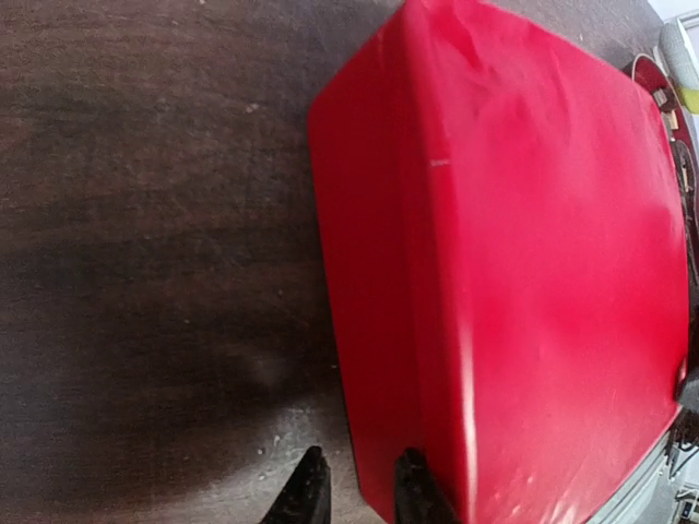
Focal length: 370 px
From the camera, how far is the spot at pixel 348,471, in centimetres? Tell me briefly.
Relative to the camera, the spot at pixel 348,471 sits at a depth of 13.1 centimetres.

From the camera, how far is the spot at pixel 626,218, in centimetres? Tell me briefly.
Relative to the camera, the spot at pixel 626,218 sits at a depth of 11.3 centimetres.

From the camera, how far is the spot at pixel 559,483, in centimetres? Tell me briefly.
Relative to the camera, the spot at pixel 559,483 sits at a depth of 9.0 centimetres.

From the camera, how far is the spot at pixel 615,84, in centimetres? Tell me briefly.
Relative to the camera, the spot at pixel 615,84 sits at a depth of 12.6 centimetres.

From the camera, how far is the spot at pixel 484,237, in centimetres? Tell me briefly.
Relative to the camera, the spot at pixel 484,237 sits at a depth of 7.9 centimetres.

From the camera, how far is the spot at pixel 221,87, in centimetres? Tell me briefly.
Relative to the camera, the spot at pixel 221,87 sits at a depth of 10.8 centimetres.

